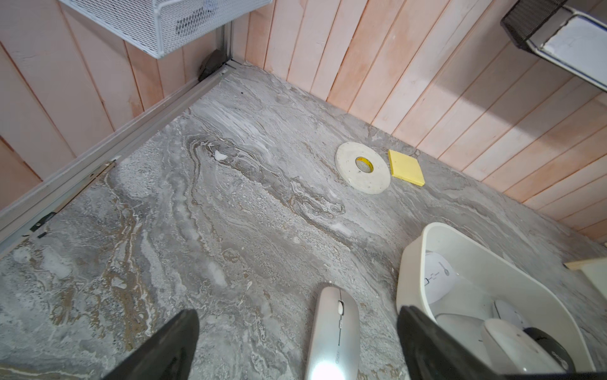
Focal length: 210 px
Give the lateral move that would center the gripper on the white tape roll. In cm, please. Right by 14 cm.
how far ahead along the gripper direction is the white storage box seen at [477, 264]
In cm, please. About 19 cm.
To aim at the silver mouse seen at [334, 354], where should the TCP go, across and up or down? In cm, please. Right by 4 cm; down by 15 cm.
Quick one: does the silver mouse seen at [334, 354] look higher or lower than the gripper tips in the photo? Lower.
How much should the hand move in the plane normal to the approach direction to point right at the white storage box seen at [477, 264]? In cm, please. Right by 28 cm; down by 15 cm.
